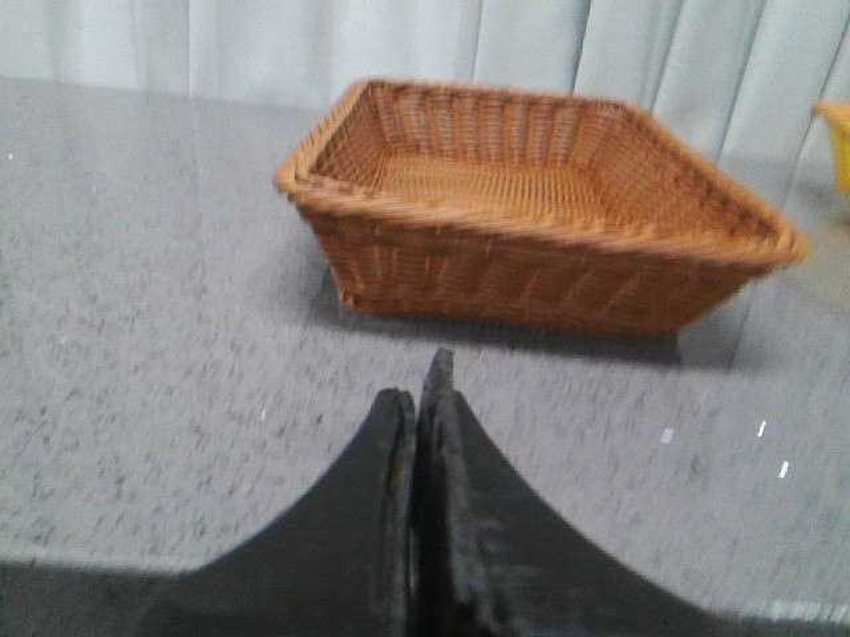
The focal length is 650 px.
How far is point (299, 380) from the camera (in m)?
0.269
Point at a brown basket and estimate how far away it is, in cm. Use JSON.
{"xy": [620, 206], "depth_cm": 46.9}
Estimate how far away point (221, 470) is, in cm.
21.8
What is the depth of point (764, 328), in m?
0.361
